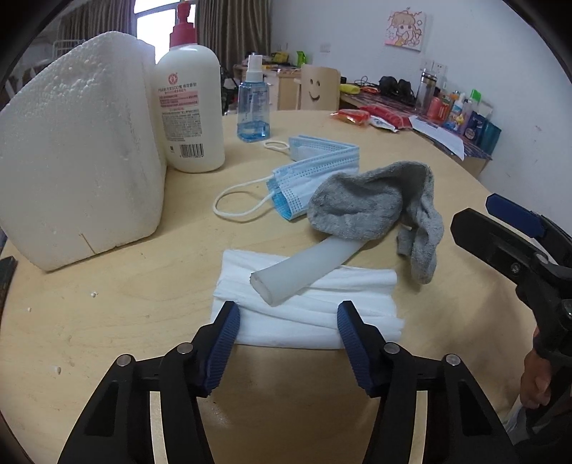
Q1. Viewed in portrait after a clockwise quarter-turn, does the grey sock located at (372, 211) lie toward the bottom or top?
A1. bottom

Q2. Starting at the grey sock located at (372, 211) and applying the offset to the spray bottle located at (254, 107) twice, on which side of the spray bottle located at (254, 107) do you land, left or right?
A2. left

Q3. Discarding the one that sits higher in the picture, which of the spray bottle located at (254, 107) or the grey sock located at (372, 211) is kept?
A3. the grey sock

